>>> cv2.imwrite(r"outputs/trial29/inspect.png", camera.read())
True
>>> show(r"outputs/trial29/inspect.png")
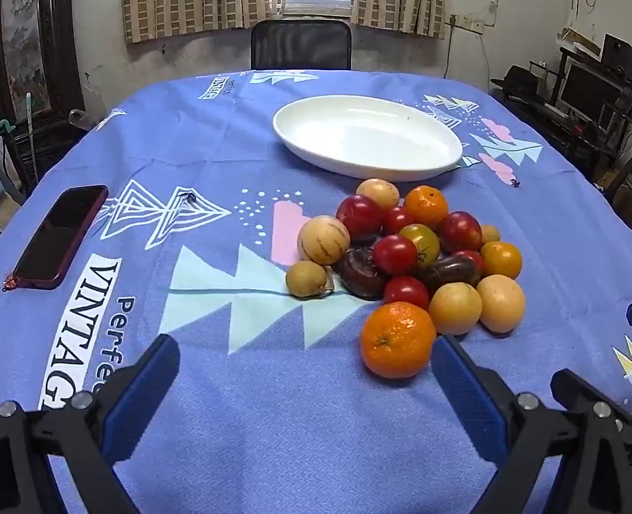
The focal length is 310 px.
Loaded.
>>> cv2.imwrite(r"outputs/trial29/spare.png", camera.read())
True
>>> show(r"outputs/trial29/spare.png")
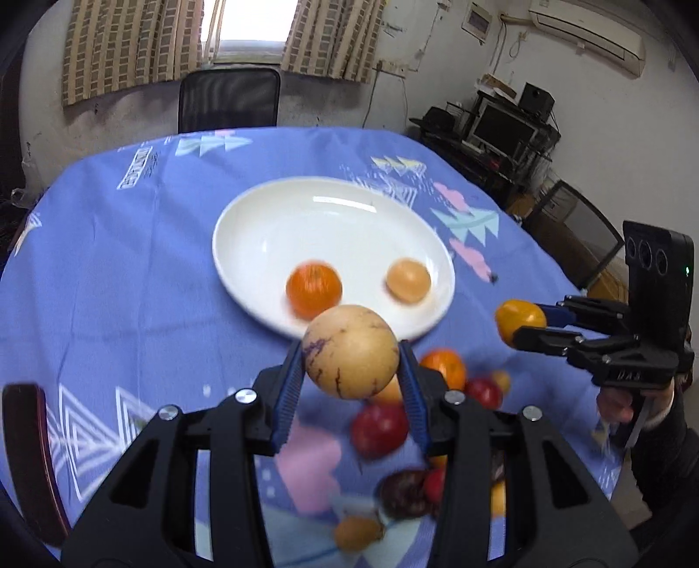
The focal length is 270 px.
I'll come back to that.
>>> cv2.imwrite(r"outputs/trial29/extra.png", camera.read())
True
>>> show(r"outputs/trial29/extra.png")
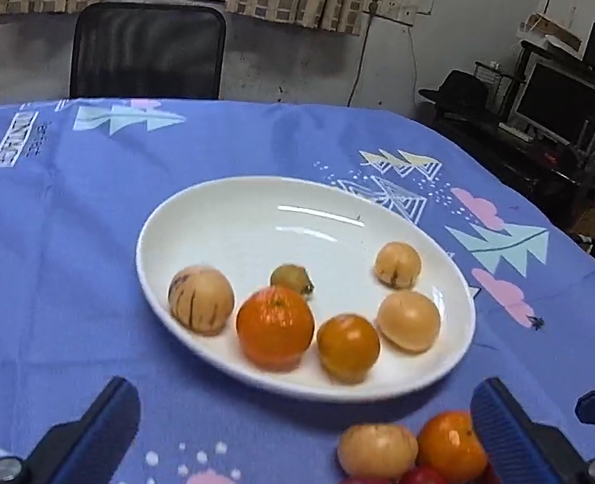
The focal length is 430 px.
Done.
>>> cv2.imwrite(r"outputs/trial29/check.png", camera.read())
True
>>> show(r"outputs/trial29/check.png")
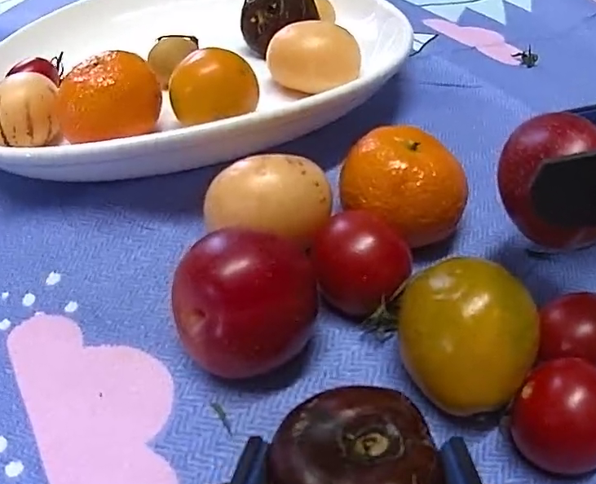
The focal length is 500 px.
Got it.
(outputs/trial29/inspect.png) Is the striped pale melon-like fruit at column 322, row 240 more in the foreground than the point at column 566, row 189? Yes.
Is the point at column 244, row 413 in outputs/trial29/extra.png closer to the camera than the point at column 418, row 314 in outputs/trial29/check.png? No.
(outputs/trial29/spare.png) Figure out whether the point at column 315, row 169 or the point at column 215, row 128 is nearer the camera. point at column 315, row 169
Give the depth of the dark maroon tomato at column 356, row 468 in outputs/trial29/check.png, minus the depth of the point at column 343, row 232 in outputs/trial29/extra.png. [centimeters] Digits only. -30.8
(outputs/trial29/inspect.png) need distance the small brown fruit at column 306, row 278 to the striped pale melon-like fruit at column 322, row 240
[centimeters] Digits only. 3.2
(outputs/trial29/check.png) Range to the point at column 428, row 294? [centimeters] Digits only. 12.0
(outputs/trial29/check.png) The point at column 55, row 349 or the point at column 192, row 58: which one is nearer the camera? point at column 55, row 349
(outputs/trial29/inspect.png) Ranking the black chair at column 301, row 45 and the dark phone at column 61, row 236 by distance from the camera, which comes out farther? black chair
